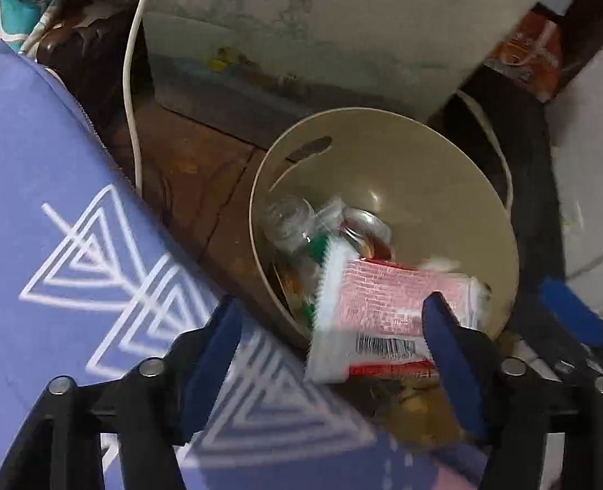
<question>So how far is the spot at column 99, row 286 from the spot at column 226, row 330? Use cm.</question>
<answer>about 9.9 cm</answer>
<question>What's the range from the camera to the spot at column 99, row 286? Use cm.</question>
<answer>about 15.5 cm</answer>
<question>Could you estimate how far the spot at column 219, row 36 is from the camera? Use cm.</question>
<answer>about 31.0 cm</answer>
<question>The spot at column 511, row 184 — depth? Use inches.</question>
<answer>about 21.1 in</answer>
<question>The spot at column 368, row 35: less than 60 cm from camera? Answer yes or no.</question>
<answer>yes</answer>
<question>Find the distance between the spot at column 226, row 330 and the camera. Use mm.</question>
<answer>about 102 mm</answer>
